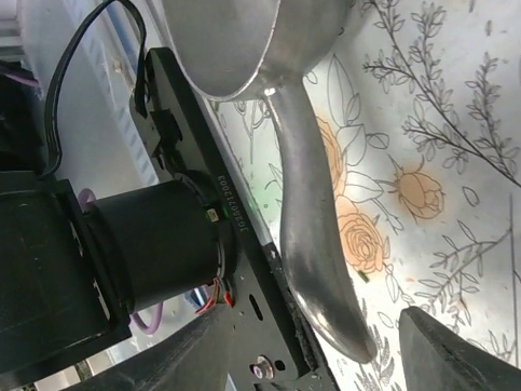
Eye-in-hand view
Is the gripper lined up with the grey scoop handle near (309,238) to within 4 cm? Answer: yes
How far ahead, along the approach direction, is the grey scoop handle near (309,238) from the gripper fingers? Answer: 1.4 cm from the fingertips.
